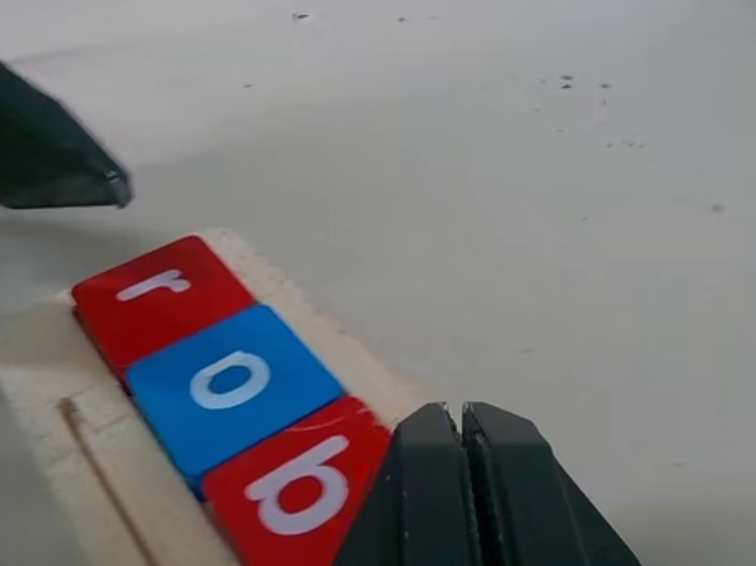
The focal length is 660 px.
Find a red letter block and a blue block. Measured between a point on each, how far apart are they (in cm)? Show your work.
Red letter block: pixel (175, 291), depth ≈ 13.3 cm
Blue block: pixel (226, 387), depth ≈ 11.5 cm
Offset across the image ≈ 2.4 cm
Depth offset = 13.3 − 11.5 = 1.8 cm
Total distance = √(offset across the image² + depth offset²) = √(2.4² + 1.8²) = 3.0 cm
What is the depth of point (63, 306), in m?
0.142
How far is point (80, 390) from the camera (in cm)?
12.5
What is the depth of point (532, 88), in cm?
20.9
